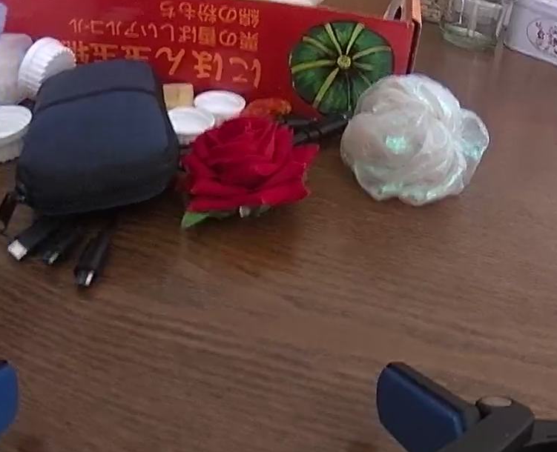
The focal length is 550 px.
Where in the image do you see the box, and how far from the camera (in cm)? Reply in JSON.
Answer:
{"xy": [124, 34], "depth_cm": 31.9}

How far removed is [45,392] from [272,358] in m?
0.077

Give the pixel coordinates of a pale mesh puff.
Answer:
(417, 138)

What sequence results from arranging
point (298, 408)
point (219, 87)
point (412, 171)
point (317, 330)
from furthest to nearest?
point (219, 87) > point (412, 171) > point (317, 330) > point (298, 408)

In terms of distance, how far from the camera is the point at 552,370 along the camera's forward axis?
0.193 metres

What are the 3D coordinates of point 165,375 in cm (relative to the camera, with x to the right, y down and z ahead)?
(-3.7, 5.0, 17.5)

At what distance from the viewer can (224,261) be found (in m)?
0.223

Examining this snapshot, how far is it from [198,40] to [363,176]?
132 mm

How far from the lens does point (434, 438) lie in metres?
0.102

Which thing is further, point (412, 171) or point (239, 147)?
point (412, 171)

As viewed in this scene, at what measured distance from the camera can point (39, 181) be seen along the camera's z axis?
20.6 centimetres

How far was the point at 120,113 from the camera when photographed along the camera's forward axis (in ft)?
0.806

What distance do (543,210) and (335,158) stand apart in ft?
0.397

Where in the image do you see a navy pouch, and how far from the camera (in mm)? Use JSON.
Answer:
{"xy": [98, 138], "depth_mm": 226}

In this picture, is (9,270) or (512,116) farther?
(512,116)

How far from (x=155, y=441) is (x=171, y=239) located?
0.097 m

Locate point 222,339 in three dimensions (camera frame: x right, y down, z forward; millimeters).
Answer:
(-19, 40, 190)

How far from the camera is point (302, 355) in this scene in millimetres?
188

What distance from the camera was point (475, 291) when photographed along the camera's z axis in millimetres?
224

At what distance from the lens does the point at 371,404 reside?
174mm
